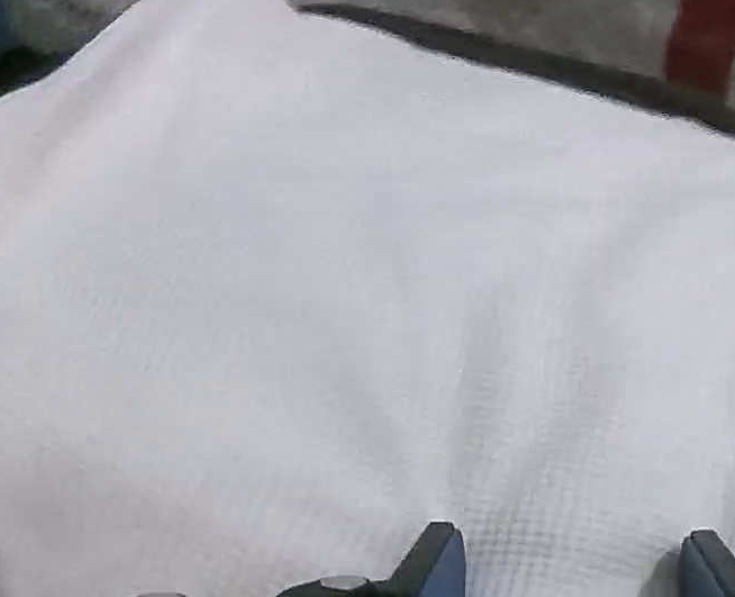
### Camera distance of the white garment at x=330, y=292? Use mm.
About 188 mm.

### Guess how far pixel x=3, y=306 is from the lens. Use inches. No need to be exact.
It's about 7 in away.

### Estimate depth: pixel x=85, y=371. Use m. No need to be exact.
Its depth is about 0.16 m.

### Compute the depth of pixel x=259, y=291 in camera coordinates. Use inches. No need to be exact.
Close to 7 in.

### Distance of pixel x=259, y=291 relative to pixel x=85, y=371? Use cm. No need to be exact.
~4 cm

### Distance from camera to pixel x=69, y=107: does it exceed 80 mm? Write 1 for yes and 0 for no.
1

